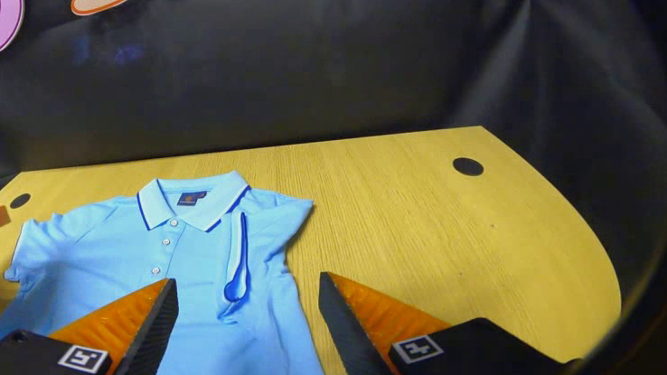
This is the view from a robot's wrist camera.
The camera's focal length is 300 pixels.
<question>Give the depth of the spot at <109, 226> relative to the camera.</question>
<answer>The spot at <109, 226> sits about 0.312 m away.</answer>
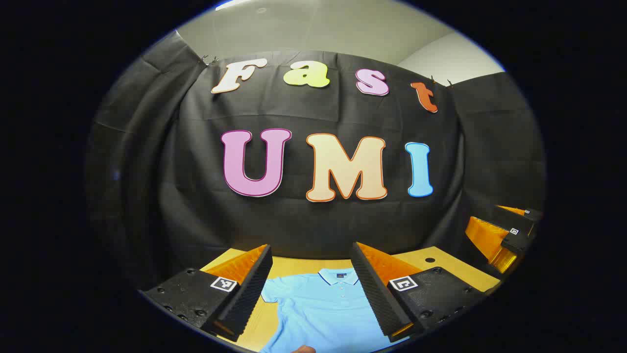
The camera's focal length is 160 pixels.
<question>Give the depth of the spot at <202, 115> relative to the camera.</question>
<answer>The spot at <202, 115> sits about 0.579 m away.</answer>
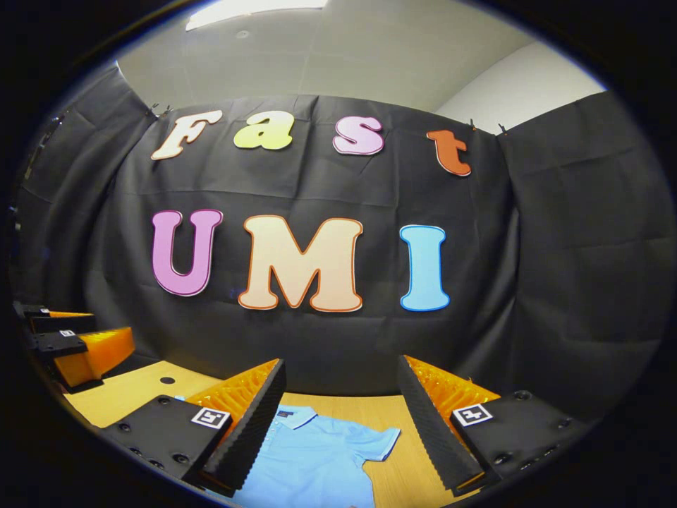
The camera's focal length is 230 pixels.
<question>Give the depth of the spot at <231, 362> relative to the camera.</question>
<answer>The spot at <231, 362> sits about 0.577 m away.</answer>
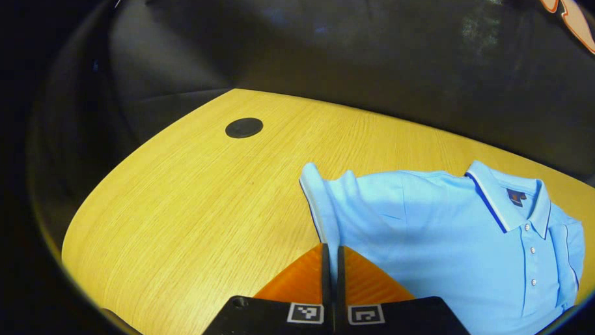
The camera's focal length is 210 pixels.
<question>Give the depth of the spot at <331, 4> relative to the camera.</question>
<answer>The spot at <331, 4> sits about 0.188 m away.</answer>
